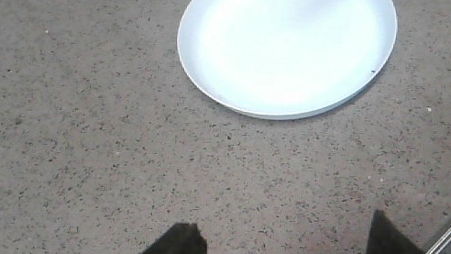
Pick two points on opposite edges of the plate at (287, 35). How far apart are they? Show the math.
True size ≈ 18.1 cm
Edges: (178, 36), (395, 36)
Size in the image = 395 - 178 = 217 px
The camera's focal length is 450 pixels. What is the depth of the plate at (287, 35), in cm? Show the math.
Depth = focal length * true size / size in the image = 450 * 18.1 / 217 = 37.5 cm
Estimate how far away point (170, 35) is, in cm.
41.3
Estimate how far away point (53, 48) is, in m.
0.42
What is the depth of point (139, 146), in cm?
35.4
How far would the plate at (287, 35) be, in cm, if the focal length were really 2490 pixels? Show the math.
Depth = focal length * true size / size in the image = 2490 * 18.1 / 217 = 207.7 cm
